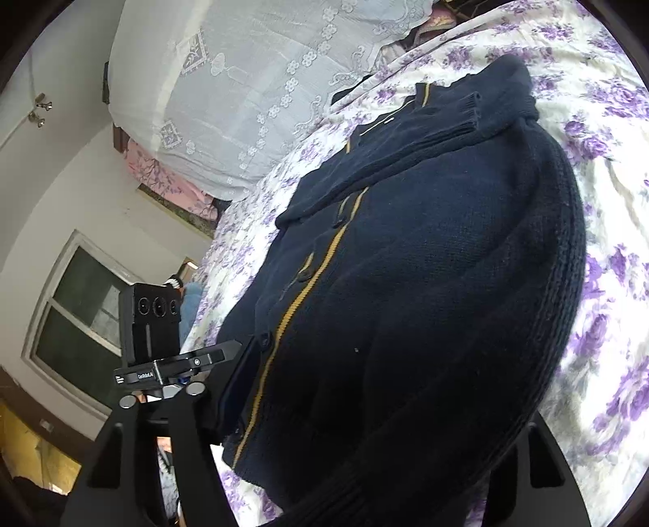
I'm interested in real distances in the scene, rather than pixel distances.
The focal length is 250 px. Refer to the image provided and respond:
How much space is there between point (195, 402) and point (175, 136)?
1.22m

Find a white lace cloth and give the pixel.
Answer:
(243, 81)

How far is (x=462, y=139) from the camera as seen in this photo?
0.14 m

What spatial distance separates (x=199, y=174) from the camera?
3.522ft

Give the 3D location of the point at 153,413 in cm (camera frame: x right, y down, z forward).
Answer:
(-6.8, 5.4, 7.0)

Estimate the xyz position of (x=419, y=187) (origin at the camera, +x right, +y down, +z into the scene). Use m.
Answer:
(0.064, -0.061, 0.156)

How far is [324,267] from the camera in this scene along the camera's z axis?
17.8 cm

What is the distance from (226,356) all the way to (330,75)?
742mm

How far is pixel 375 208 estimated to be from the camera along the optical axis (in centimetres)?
18.7

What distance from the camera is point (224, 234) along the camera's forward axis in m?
1.07

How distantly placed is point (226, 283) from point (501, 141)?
46.9 cm

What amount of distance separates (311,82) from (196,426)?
81.4 centimetres

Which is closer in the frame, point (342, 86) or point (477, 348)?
point (477, 348)

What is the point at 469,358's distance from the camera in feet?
0.24

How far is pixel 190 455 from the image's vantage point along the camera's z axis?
0.05 metres

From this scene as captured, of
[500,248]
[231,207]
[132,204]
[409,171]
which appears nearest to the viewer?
[500,248]

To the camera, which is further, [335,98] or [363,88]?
[335,98]

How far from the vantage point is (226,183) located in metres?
1.10
